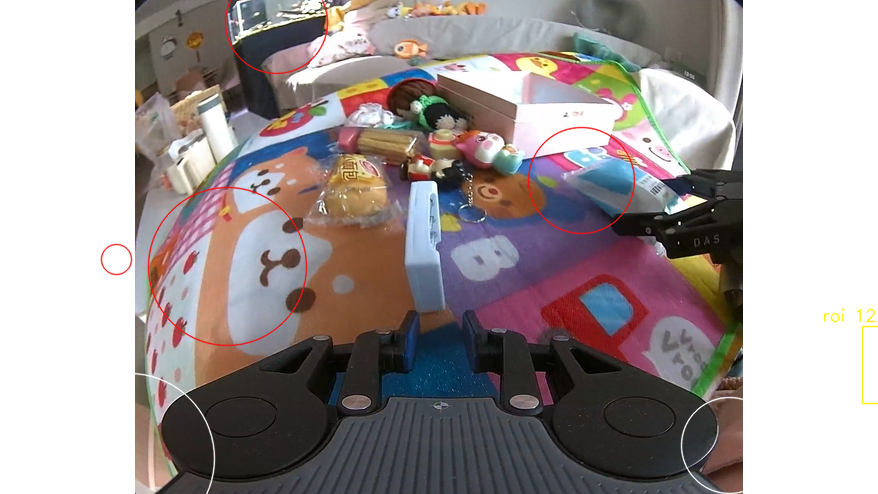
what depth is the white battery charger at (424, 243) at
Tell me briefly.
About 14.8 cm.
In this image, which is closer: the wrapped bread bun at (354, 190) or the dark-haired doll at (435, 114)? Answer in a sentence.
That would be the wrapped bread bun.
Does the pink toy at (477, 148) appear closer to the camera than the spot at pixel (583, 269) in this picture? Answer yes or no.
no
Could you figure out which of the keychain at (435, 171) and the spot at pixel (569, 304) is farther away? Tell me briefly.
The keychain at (435, 171), I'd say.
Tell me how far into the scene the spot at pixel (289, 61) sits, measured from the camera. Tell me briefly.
153.8 cm from the camera.
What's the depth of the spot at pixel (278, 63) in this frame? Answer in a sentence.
It's roughly 149.6 cm from the lens.
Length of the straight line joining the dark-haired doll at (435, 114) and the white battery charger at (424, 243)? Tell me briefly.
About 24.4 cm, straight-line.
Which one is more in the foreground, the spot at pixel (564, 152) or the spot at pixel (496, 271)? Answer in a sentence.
It looks like the spot at pixel (496, 271) is nearer.
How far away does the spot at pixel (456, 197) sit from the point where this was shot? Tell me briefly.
Around 25.7 cm.
